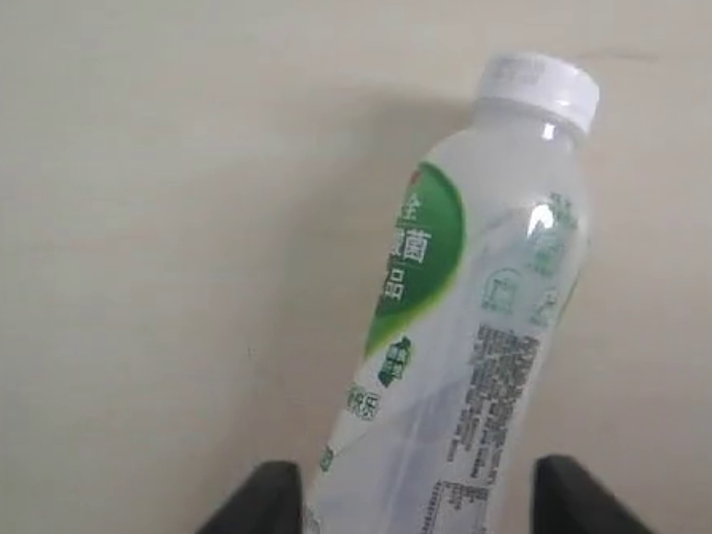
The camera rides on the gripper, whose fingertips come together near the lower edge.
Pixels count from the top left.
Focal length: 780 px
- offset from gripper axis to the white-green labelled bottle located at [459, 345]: 1.5 centimeters to the right; 2.3 centimeters down
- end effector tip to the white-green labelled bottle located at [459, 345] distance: 12.2 centimeters
